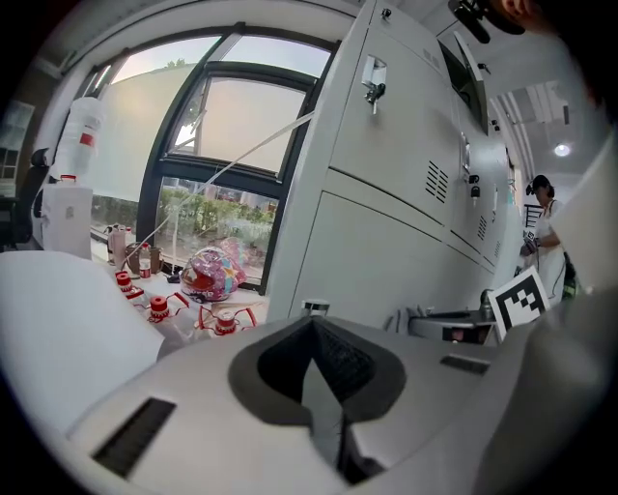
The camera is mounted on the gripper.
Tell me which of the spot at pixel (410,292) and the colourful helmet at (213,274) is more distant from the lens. colourful helmet at (213,274)
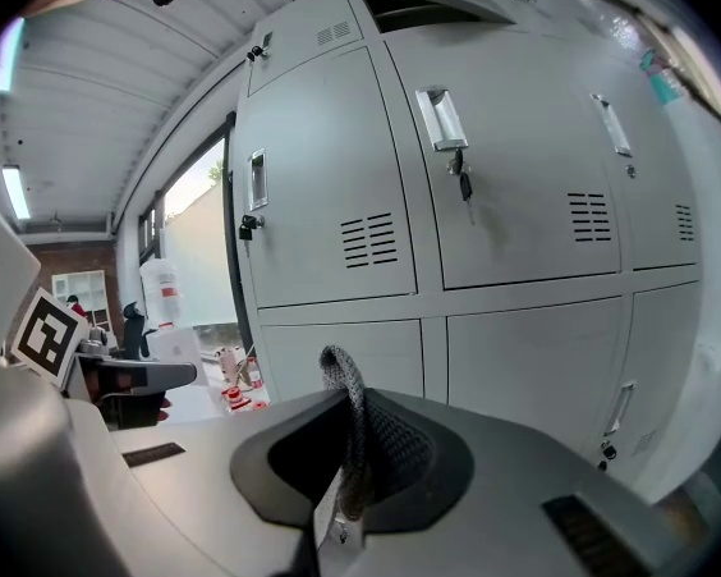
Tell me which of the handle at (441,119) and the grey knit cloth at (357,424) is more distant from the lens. handle
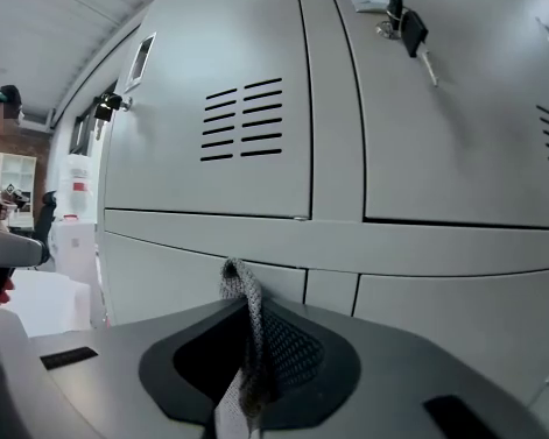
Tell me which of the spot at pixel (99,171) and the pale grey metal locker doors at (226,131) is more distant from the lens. spot at pixel (99,171)
